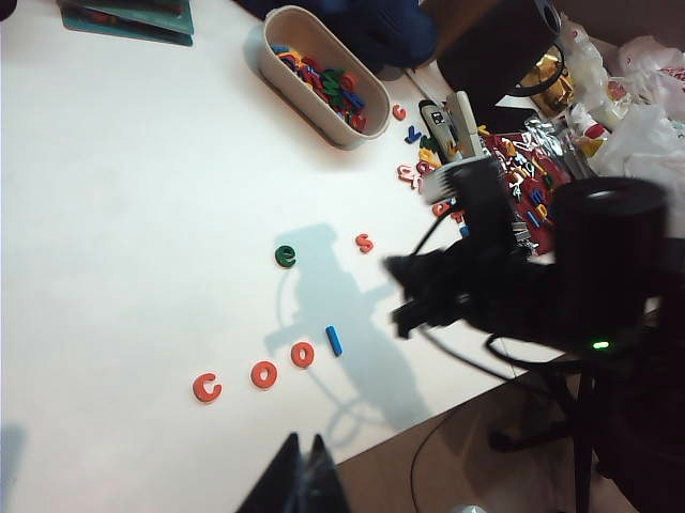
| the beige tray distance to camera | 61.8 centimetres |
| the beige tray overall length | 19.0 centimetres |
